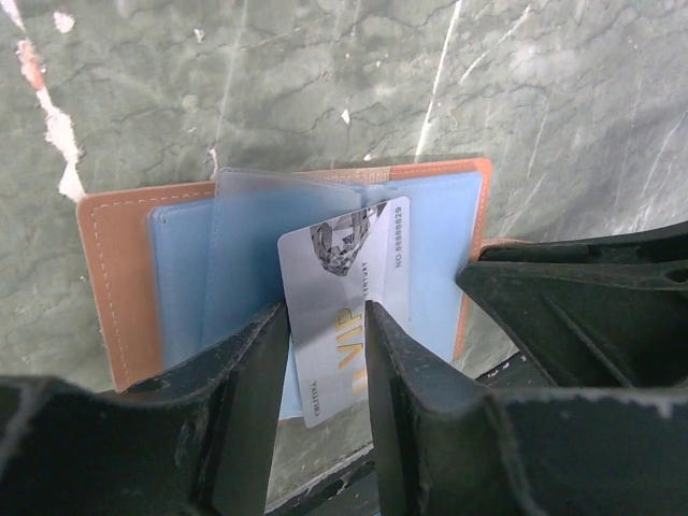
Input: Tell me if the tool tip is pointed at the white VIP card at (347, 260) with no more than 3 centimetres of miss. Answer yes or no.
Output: Yes.
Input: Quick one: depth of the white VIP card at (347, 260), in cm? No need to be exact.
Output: Around 15 centimetres.
